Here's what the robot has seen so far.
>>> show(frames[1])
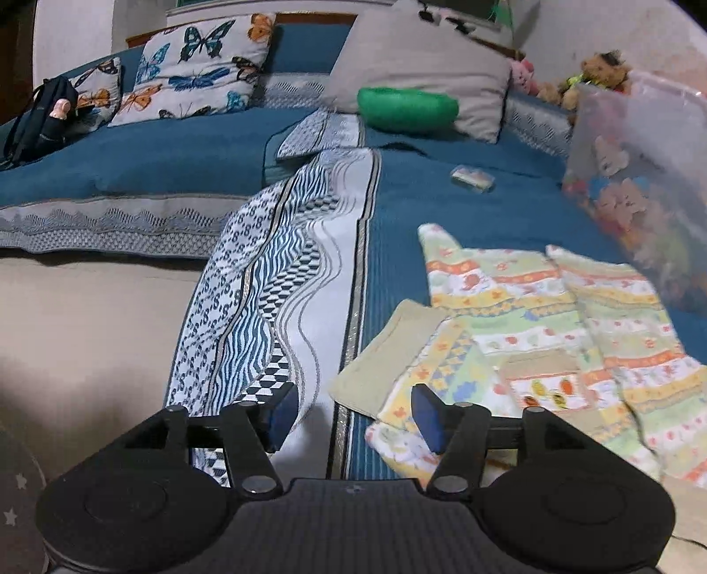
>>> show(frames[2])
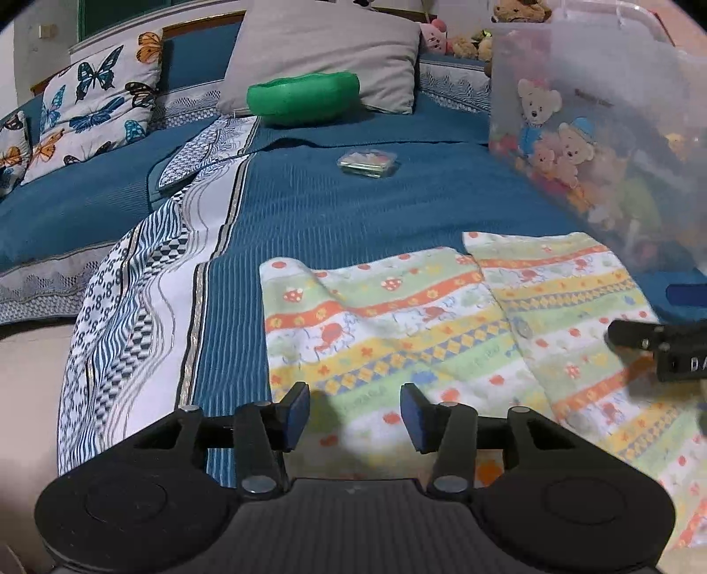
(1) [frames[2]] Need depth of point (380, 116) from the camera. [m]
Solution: 0.741
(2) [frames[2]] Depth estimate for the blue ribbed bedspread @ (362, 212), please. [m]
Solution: 0.300
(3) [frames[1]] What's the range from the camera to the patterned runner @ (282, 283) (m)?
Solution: 0.260
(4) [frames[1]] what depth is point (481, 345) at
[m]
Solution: 0.220
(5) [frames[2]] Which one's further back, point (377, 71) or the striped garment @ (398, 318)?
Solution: point (377, 71)
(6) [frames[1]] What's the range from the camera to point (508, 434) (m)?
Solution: 0.088
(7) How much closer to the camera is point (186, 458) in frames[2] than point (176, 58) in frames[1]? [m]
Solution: 0.760
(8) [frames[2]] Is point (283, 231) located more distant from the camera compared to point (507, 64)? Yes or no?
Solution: no
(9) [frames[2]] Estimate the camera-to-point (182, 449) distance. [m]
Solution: 0.068
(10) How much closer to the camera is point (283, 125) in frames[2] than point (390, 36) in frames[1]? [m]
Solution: 0.179
